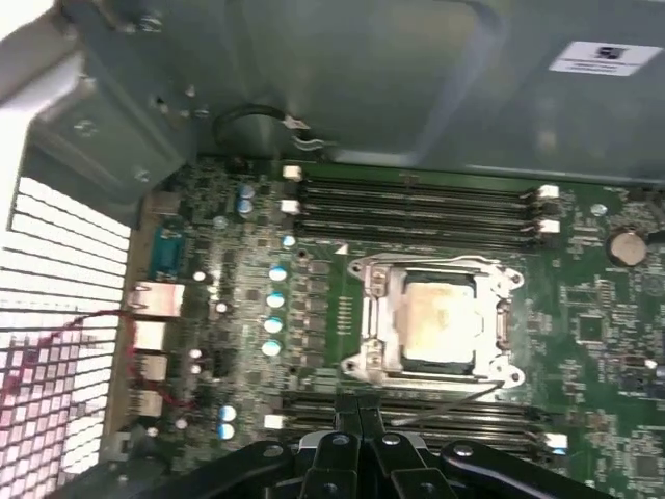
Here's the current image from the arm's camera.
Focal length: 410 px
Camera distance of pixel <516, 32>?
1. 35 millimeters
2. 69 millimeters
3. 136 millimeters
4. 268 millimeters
3
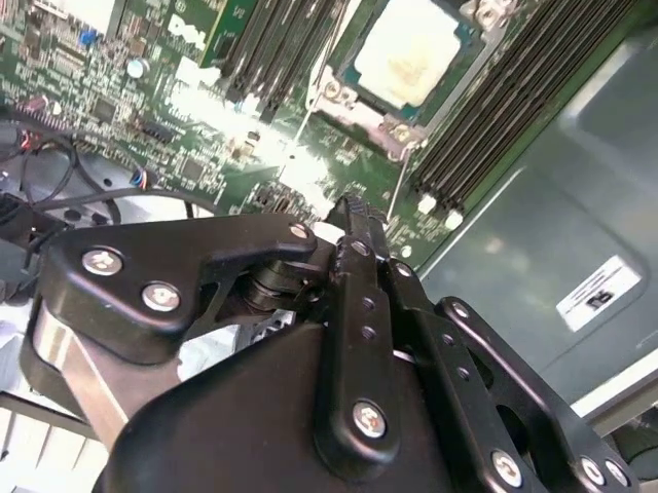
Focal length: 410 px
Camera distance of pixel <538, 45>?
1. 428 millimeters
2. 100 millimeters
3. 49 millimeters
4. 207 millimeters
4
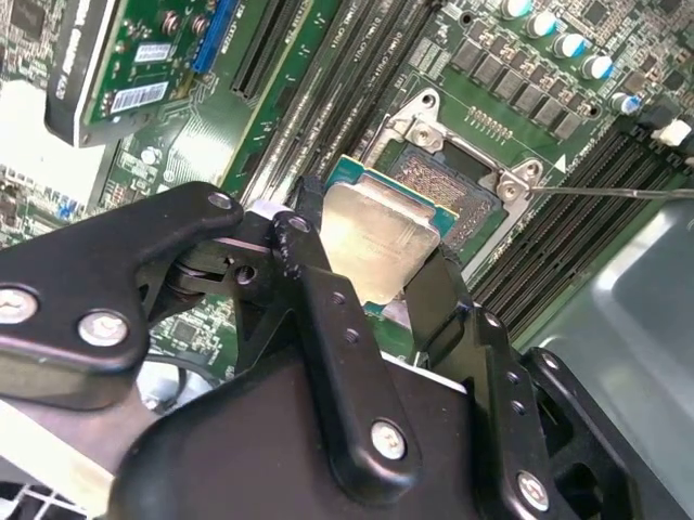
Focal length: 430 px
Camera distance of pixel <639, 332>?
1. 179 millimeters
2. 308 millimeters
1
